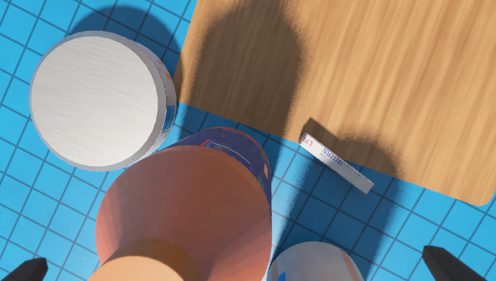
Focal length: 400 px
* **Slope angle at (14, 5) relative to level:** 0°
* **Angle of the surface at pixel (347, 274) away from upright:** 0°
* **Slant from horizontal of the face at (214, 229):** 59°
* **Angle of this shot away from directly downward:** 7°
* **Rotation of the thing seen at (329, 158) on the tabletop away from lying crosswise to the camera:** 37°
